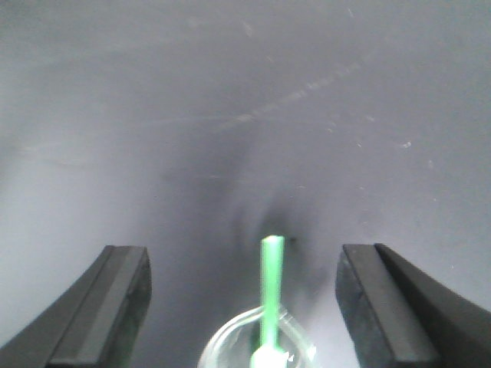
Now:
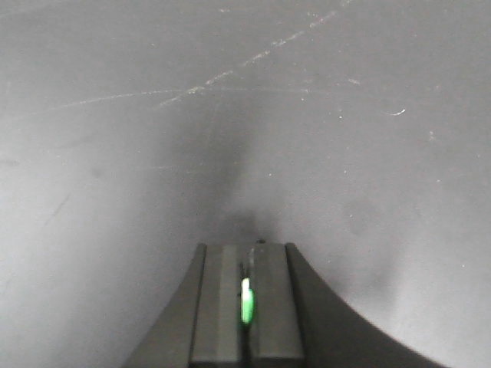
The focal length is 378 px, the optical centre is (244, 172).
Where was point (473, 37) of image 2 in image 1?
[467, 88]
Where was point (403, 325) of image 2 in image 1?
hidden
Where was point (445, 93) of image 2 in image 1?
[442, 131]
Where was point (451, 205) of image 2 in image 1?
[444, 220]
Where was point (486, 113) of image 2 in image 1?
[475, 148]
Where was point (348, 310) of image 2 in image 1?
on the gripper
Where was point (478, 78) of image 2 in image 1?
[469, 121]
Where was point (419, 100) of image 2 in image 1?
[421, 136]
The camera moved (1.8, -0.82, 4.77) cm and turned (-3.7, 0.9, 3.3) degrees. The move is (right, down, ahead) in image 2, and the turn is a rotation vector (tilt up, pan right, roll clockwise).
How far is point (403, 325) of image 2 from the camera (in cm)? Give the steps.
Same point in image 1: hidden, so can't triangulate
Depth by eye ≈ 16.0 cm
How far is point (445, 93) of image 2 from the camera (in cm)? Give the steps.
Same point in image 1: (442, 131)
Lens distortion: small
Corrected for the turn = (442, 131) rotated by (3.7, -0.9, -3.3) degrees = (433, 95)
Disparity in x = 433 - 445 = -12 px
Pixels from centre = 433 - 244 = 189 px
Depth = (focal length · move right - pixels from centre · move ahead) / disparity = (378 · 1.8 - 189 · 4.77) / (-12) = (680.4 - 901.53) / (-12) = -221.13 / (-12) = 18.4 cm
